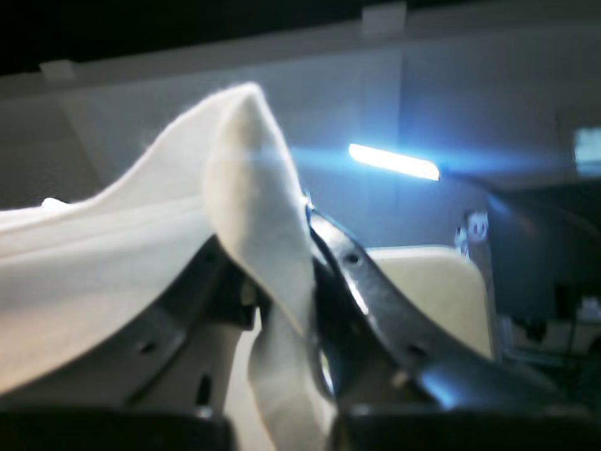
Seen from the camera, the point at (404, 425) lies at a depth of 3.8 centimeters.
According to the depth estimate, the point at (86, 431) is 3.7 centimeters from the camera.
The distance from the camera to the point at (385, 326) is 6.5 centimeters.
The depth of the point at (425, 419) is 3.8 centimeters.
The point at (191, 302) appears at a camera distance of 7.3 centimeters.
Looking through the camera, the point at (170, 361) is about 5.8 centimeters away.
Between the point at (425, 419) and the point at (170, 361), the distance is 4.1 centimeters.
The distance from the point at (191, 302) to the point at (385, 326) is 4.0 centimeters.
